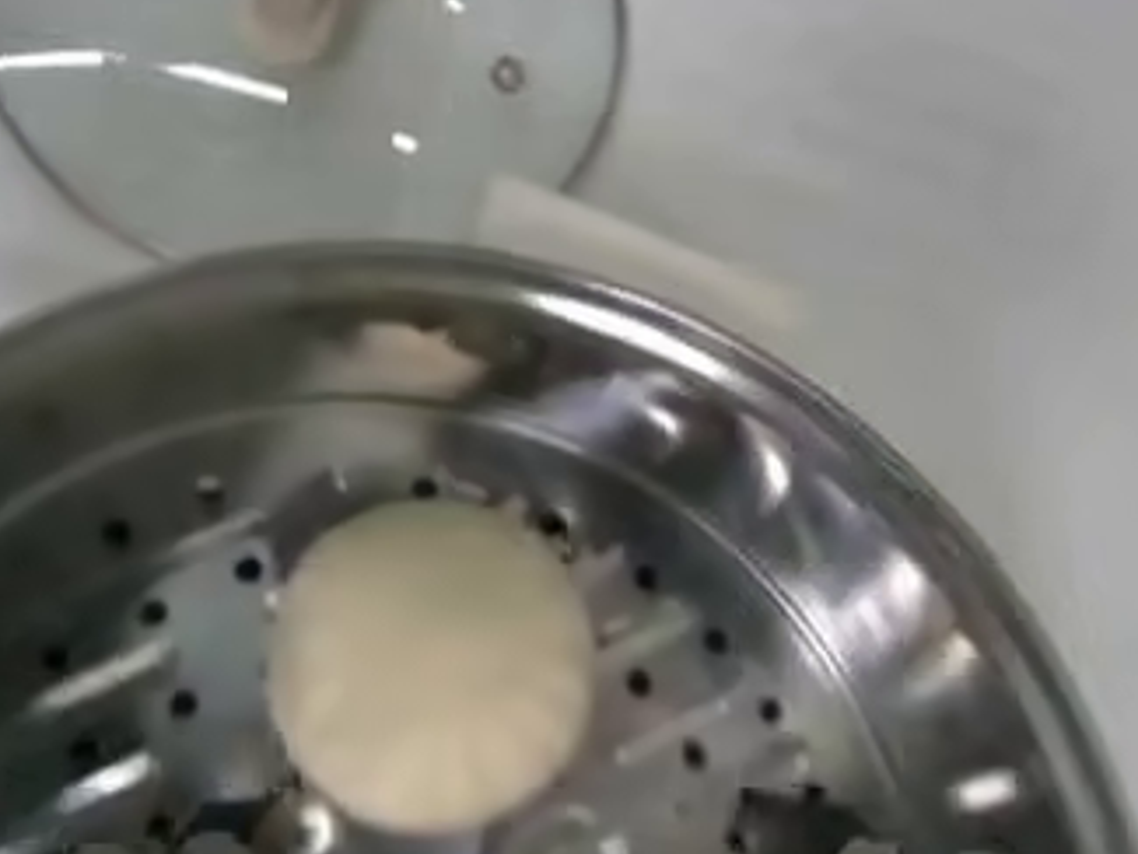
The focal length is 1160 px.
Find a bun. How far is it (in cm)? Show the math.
Pixel: (421, 670)
Edge pixels: (432, 498), (432, 834)
Span in pixels = 834 - 498 = 336 px
Real span ≈ 7.4 cm
Distance = focal length × real span / span in pixels = 1160 × 7.4 / 336 = 25.5 cm
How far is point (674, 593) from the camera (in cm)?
29.7
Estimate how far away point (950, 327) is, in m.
0.525
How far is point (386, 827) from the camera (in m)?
0.259
